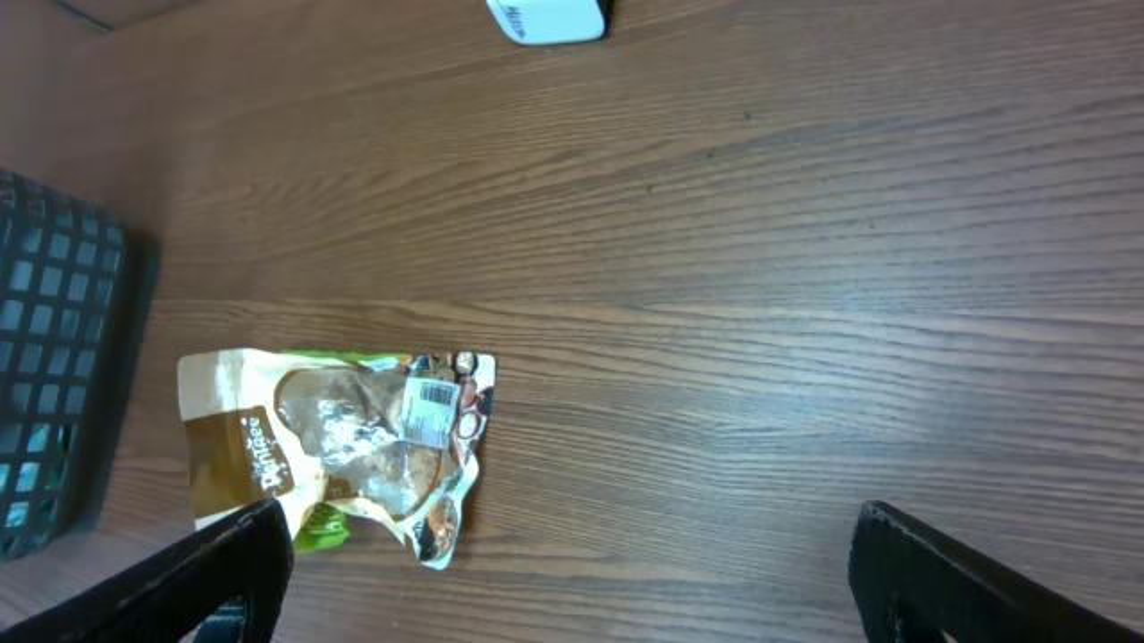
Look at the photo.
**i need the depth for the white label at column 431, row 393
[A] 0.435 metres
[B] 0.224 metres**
A

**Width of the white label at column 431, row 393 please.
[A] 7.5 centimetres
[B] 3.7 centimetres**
B

